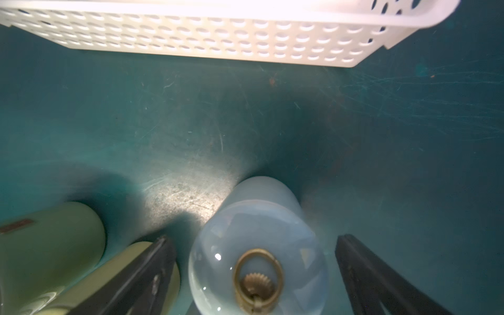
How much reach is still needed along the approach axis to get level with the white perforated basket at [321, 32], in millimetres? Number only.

87

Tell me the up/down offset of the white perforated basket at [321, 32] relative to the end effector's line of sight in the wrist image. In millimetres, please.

102 up

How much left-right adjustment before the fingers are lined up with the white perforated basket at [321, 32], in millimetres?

49 to the right

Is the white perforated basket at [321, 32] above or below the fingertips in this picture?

above

